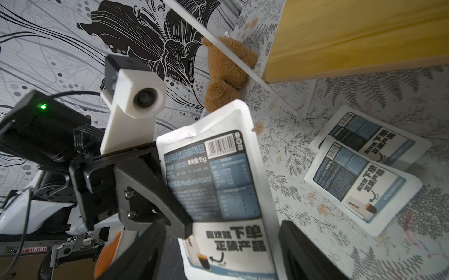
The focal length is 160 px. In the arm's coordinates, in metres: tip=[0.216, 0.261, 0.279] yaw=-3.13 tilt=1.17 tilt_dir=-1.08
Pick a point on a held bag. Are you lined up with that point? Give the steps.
Held bag: at (219, 181)
Going straight down, the gripper lands at: (229, 229)
Offset right in the picture: about 0.005 m, after correcting for the viewing angle (in raw pixels, the point is left of the landing spot)
Offset up in the picture: about 0.025 m
Picture right, in the arm's axes = (cos(yaw), sin(yaw)) = (cos(-3.13), sin(-3.13)) = (-1.000, -0.012)
Picture up, in the arm's axes = (-sin(yaw), cos(yaw)) = (0.012, -1.000)
Move = offset right * picture right + offset up * picture up = 0.005 * (-1.000, -0.012) + 0.025 * (0.012, -1.000) = (-0.005, -0.025) m
Target = tip + move = (0.216, 0.261) + (-0.005, -0.025) = (0.211, 0.236) m
Length of the move = sqrt((-0.005)^2 + (-0.025)^2) = 0.025 m
Lined up (within 0.02 m)? 0.025 >= 0.02, so no
